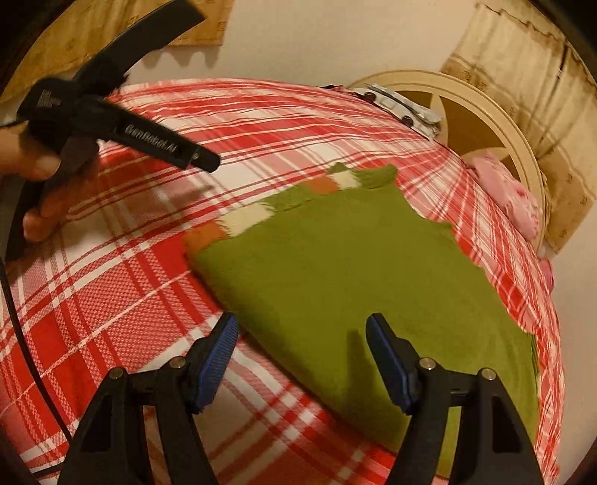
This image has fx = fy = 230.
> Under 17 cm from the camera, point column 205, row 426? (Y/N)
Y
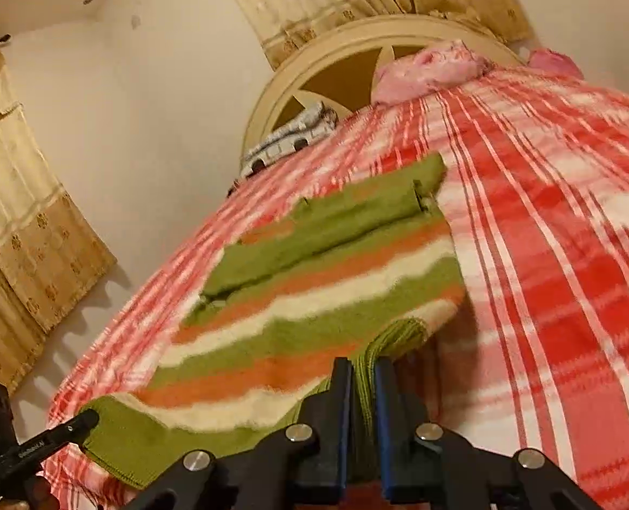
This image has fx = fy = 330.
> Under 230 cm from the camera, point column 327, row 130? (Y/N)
Y
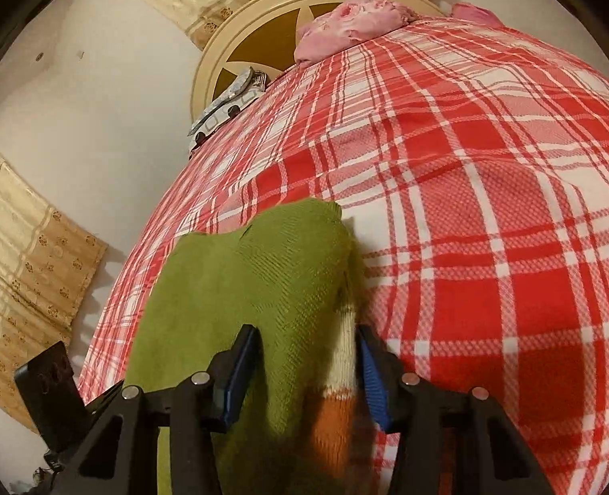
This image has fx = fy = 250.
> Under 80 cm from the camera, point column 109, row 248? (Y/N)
N
